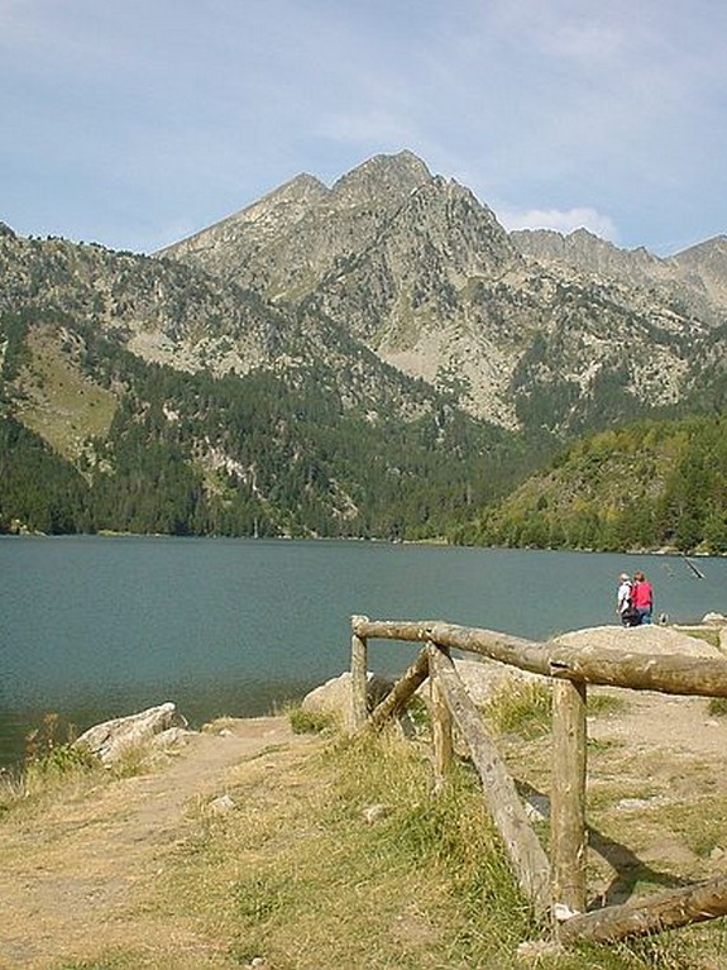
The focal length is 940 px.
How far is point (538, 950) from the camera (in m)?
5.379
